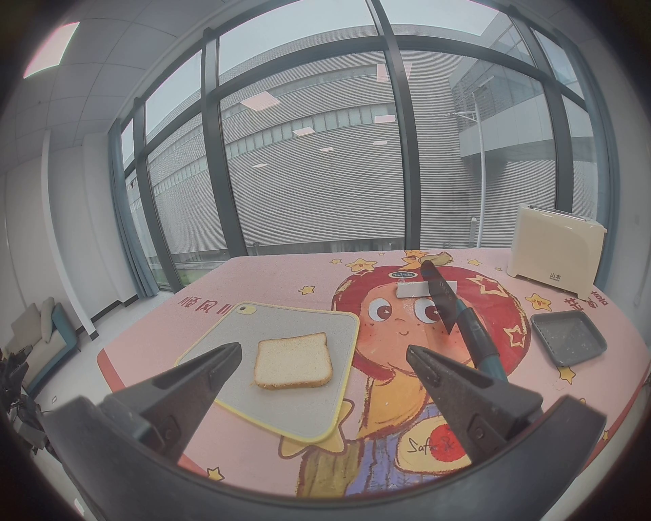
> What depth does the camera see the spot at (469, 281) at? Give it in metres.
The depth is 0.313 metres.
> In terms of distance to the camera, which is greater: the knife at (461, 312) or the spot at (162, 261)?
the spot at (162, 261)
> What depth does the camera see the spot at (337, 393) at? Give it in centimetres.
It's roughly 16.5 centimetres from the lens.
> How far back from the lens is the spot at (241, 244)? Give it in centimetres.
The camera is 155.3 centimetres from the spot at (241, 244).
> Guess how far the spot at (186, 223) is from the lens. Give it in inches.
Looks like 66.9 inches.
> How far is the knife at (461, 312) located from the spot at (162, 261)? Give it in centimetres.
About 296.8 centimetres apart.
